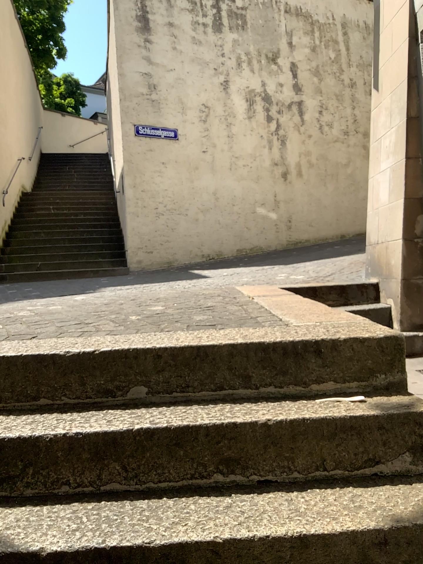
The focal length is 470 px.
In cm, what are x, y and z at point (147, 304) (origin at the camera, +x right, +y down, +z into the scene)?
(-37, 13, 267)

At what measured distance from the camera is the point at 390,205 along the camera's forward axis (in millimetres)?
3752

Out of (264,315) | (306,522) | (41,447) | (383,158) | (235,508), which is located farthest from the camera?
(383,158)

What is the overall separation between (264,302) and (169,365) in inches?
38.2

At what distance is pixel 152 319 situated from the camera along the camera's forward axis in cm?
221

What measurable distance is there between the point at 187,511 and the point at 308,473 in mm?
381

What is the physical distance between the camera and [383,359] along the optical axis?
1.62 meters

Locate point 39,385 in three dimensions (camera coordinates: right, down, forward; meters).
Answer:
(-0.59, 0.36, 1.62)

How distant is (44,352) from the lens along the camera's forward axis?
161cm

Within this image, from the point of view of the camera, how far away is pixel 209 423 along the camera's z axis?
4.52ft

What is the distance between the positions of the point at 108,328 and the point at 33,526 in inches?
36.6

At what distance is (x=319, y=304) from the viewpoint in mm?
2270

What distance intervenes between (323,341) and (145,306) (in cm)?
124

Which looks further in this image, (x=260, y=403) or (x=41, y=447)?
(x=260, y=403)

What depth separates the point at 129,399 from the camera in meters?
1.62

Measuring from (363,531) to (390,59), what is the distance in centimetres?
351

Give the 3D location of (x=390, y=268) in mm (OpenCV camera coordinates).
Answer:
(1390, -91, 3709)

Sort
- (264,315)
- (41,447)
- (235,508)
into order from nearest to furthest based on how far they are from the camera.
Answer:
1. (235,508)
2. (41,447)
3. (264,315)

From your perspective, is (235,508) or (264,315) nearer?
(235,508)

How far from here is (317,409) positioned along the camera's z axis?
144 centimetres

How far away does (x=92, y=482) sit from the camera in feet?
4.46

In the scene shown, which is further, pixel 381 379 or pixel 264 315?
pixel 264 315

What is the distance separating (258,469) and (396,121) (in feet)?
10.2
